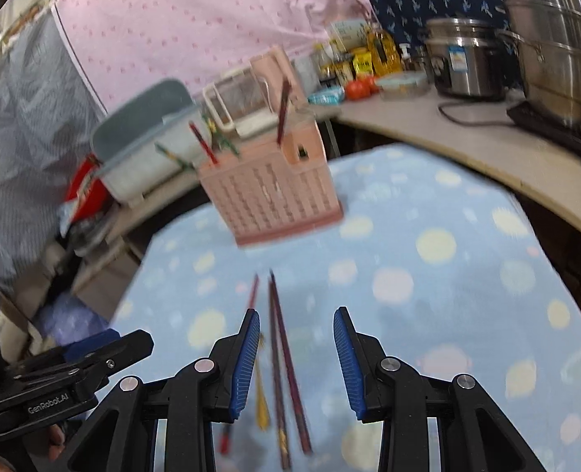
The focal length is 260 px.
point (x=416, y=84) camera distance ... 62.1 cm
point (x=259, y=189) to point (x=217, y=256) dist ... 15.3 cm
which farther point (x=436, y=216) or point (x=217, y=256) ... point (x=217, y=256)
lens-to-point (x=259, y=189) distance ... 35.7 cm
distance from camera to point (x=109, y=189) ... 67.1 cm
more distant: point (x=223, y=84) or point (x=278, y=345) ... point (x=223, y=84)
